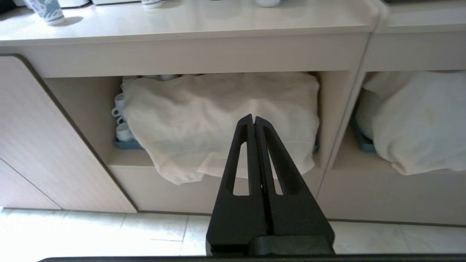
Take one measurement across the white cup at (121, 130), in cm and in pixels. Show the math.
True size ≈ 7.3 cm
Edges: (119, 124), (127, 141)
Size in pixels = √((127 − 119)² + (141 − 124)²) = 19 px
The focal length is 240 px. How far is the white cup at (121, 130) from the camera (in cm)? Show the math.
Depth = focal length × true size ÷ size in pixels = 240 × 7.3 ÷ 19 = 92.2 cm
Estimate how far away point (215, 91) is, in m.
0.825
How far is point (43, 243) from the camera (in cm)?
113.0
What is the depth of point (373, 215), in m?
1.012
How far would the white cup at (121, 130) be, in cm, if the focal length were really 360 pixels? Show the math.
Depth = focal length × true size ÷ size in pixels = 360 × 7.3 ÷ 19 = 138.3 cm
